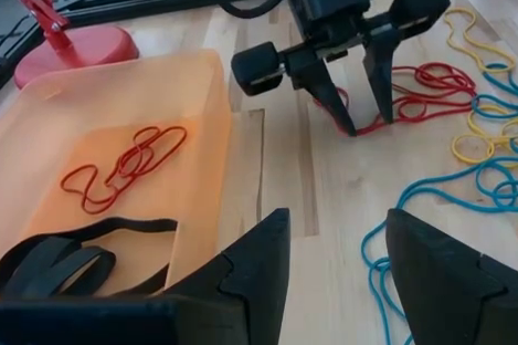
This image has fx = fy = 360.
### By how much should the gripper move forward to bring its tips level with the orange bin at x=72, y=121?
Something like 0.260 m.

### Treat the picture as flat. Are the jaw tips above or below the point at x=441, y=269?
The jaw tips appear above the point at x=441, y=269 in the picture.

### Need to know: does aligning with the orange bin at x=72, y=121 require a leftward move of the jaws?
Yes.

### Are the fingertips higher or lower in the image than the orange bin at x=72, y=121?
In the image, the fingertips appear lower than the orange bin at x=72, y=121.

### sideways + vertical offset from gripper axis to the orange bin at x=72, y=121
Shift 0.253 m to the left and 0.030 m down.

